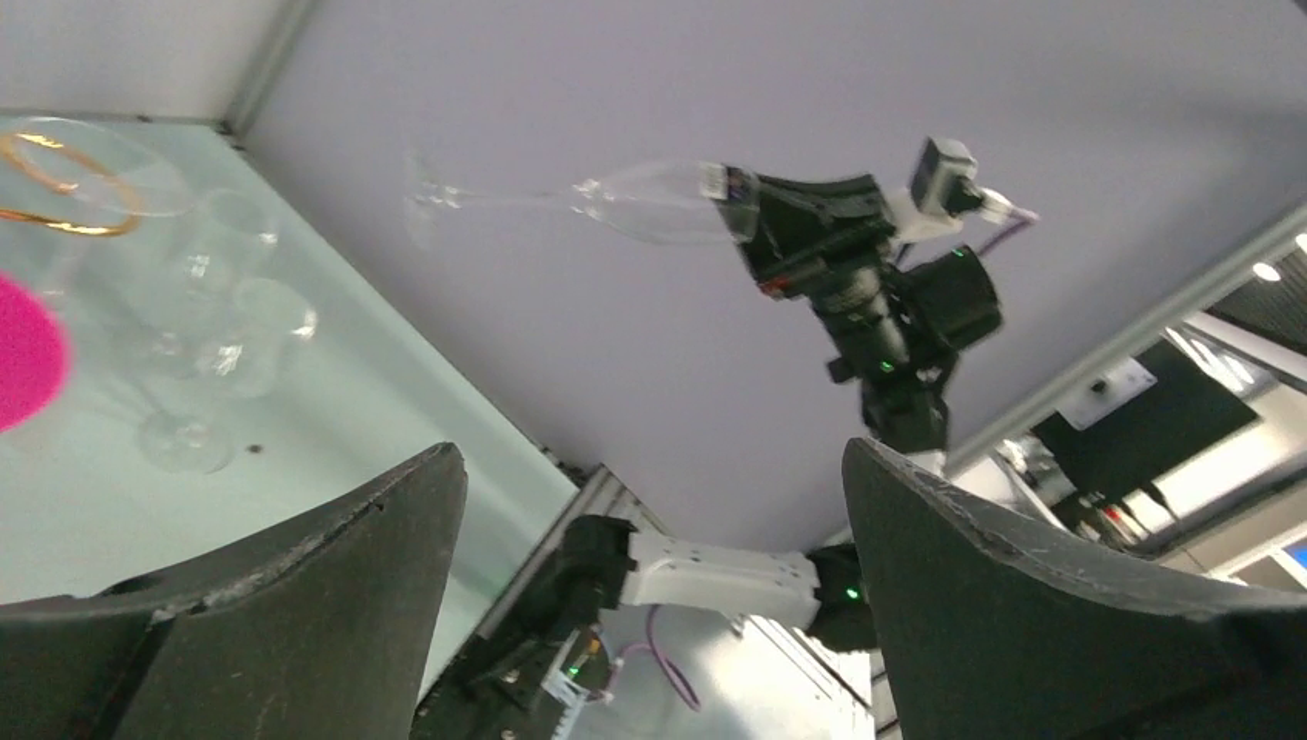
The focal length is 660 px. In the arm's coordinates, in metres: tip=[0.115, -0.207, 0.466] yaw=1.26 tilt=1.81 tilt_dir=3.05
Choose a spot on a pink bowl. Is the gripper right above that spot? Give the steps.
Pink bowl: pixel (34, 339)
Where the gripper would land: below the picture
Gap right in the picture ≈ -0.138 m
Gap up in the picture ≈ 0.060 m
Picture right, in the arm's axes = (cos(yaw), sin(yaw)) = (cos(1.26), sin(1.26)) = (0.306, 0.952)
Picture up, in the arm's axes = (-sin(yaw), cos(yaw)) = (-0.952, 0.306)
Move = gap right * picture right + gap up * picture up = -0.138 * (0.306, 0.952) + 0.060 * (-0.952, 0.306) = (-0.099, -0.113) m
Target = tip + move = (0.115, -0.207) + (-0.099, -0.113) = (0.016, -0.320) m
Distance to move = sqrt((-0.099)^2 + (-0.113)^2) = 0.150 m
Lined up (within 0.02 m)? 0.150 >= 0.02, so no
